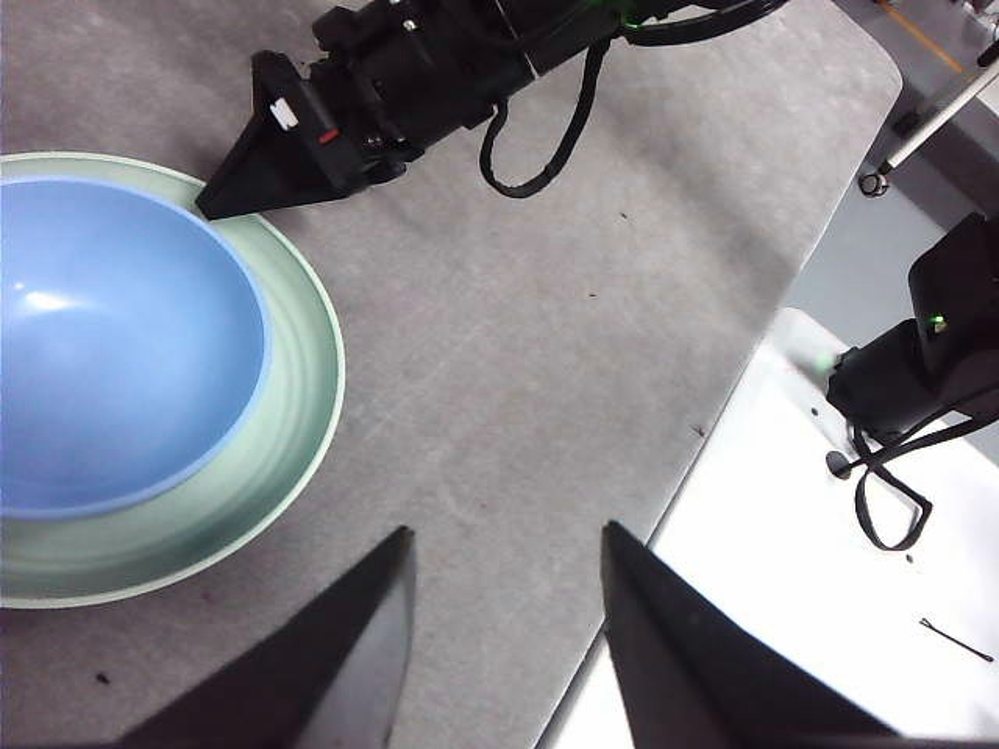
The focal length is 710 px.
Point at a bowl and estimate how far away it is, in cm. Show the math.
Location: (108, 344)
Endpoints: (135, 191), (135, 504)
Size in the image = 504 - 191 = 313 px
True size ≈ 12.8 cm
Distance from the camera = focal length · true size / size in the image = 710 · 12.8 / 313 = 29.0 cm
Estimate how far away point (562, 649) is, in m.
0.34
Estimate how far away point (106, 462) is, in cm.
29.0
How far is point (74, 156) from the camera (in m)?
0.31
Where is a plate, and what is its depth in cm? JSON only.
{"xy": [312, 359], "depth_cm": 33.3}
